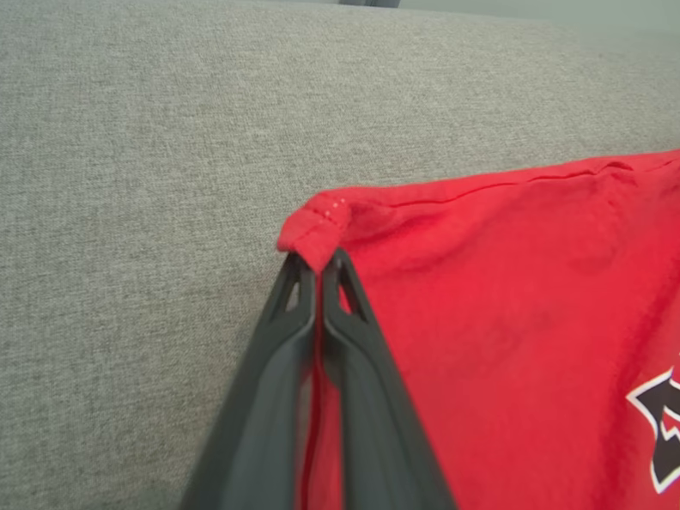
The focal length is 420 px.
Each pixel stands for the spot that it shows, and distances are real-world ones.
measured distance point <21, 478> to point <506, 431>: 6.2 in
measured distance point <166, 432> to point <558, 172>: 8.6 in
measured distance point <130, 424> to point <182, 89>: 5.8 in
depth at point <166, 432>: 4.9 in
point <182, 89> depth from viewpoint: 7.5 in
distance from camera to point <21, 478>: 4.3 in
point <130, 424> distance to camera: 4.8 in
